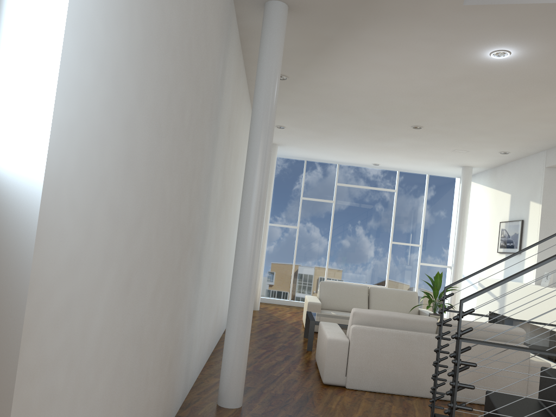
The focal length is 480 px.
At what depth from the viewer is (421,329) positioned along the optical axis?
3.51 meters

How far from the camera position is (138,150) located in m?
1.37

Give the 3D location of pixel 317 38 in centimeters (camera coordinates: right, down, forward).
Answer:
(28, -126, 332)

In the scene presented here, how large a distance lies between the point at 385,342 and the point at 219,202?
1542 mm

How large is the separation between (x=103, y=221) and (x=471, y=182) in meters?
6.67

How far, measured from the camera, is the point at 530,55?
321 cm

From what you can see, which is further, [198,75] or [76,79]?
[198,75]

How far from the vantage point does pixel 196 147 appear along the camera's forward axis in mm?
2262

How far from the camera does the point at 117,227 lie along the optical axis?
1.27m

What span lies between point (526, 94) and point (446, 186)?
420cm

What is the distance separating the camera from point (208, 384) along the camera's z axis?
10.4 ft

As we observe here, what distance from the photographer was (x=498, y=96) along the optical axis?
13.2 feet

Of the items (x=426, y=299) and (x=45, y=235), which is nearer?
(x=45, y=235)

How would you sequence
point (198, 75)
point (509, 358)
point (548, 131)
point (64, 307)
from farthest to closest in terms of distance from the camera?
point (548, 131), point (509, 358), point (198, 75), point (64, 307)

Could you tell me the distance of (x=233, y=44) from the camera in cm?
315

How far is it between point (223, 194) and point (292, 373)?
1455 millimetres

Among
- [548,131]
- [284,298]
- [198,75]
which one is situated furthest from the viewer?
[284,298]

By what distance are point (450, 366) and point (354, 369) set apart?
26.7 inches

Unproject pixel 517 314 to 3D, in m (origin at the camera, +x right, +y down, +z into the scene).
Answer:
(2.58, 1.01, 5.20)

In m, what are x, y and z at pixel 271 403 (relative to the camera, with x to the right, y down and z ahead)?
(-0.04, 1.11, 2.92)

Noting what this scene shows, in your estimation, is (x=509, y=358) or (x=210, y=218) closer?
(x=210, y=218)

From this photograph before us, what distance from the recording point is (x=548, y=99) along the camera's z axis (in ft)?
13.0

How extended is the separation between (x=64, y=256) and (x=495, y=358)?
3272 mm
